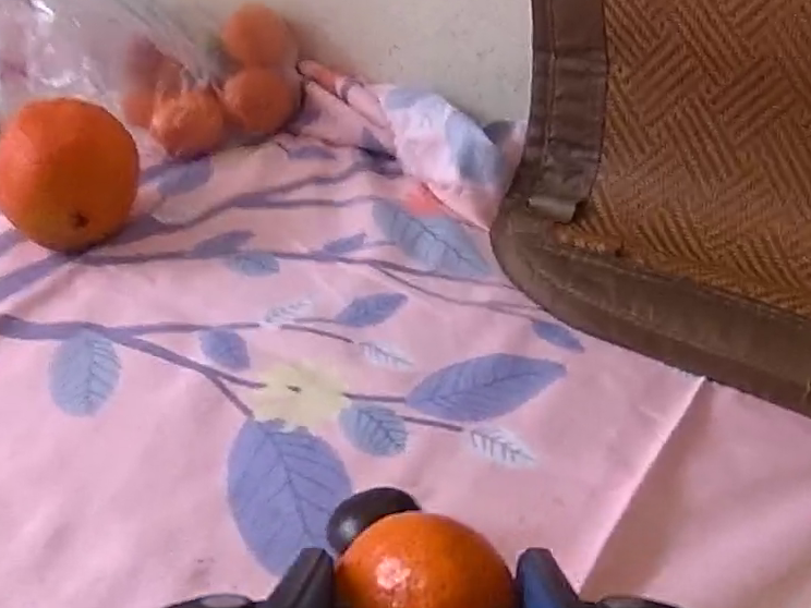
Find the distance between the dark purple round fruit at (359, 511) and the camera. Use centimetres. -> 20.4
